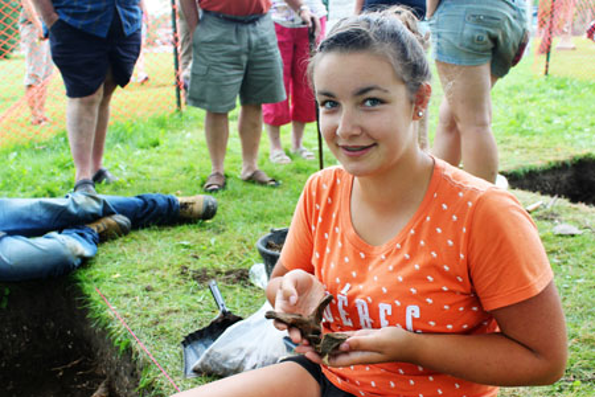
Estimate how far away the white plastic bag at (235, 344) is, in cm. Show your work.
Edges: (195, 373), (273, 321)
Real size ~ 34.8 cm
Apparent size = sqrt((273 - 195)**2 + (373 - 321)**2) = 94 px
Focal length ~ 580 px
Distance from the camera = focal length * real size / apparent size = 580 * 34.8 / 94 = 214.7 cm
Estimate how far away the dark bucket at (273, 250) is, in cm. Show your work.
Edges: (286, 227), (268, 279)
Real size ~ 26.0 cm
Apparent size = sqrt((286 - 268)**2 + (279 - 227)**2) = 55 px
Distance from the camera = focal length * real size / apparent size = 580 * 26.0 / 55 = 274.2 cm
